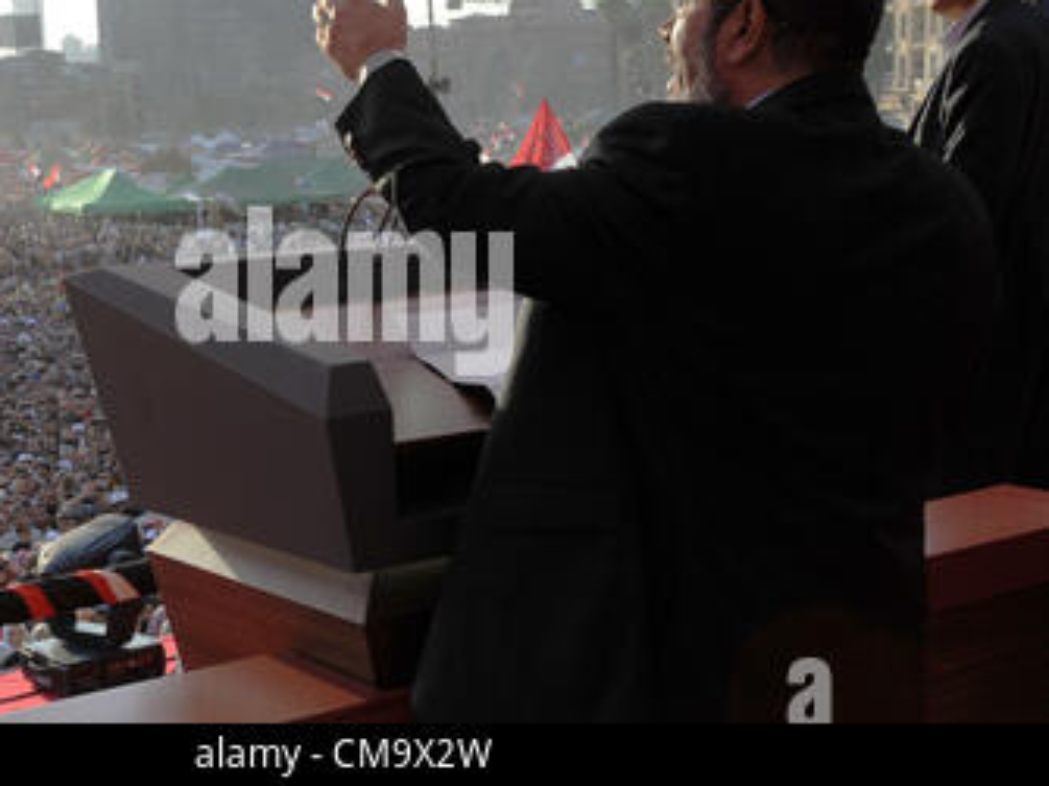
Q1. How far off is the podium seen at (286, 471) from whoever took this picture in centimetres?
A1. 299 cm

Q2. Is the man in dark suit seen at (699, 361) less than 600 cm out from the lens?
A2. yep

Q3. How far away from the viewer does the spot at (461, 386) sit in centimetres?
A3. 305 cm

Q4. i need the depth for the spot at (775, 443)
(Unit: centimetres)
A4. 294 cm

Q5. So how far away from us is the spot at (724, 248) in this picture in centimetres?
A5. 293 cm

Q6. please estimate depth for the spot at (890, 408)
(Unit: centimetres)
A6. 296 cm

